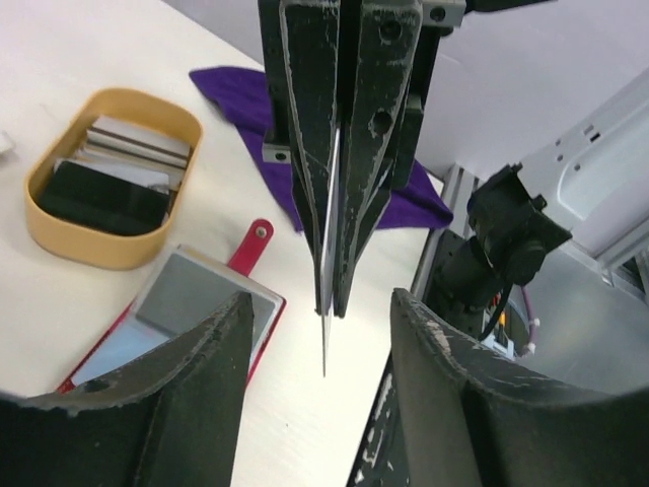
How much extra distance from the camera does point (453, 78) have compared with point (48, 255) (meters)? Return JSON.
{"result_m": 0.340}
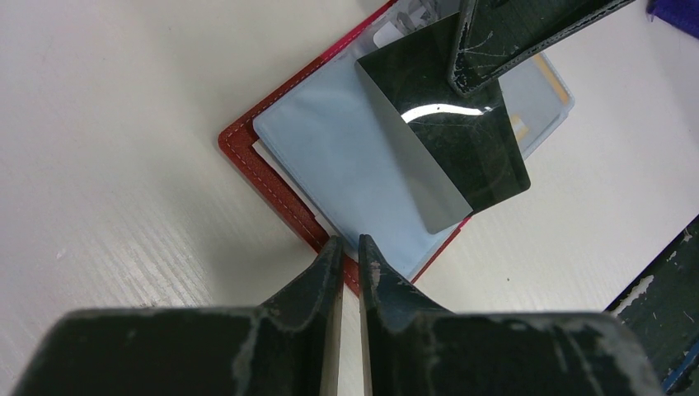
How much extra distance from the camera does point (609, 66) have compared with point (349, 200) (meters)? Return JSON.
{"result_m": 0.065}
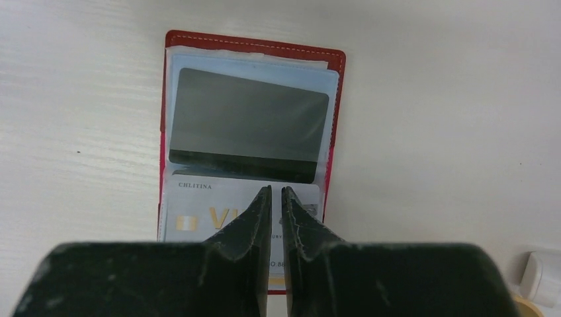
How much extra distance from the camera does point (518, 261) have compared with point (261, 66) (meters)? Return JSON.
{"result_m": 0.047}
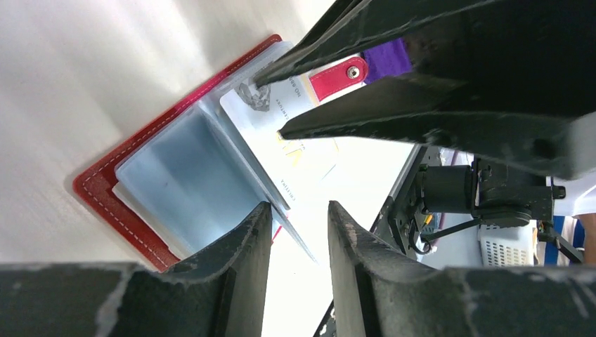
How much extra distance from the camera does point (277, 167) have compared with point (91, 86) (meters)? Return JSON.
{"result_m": 0.062}
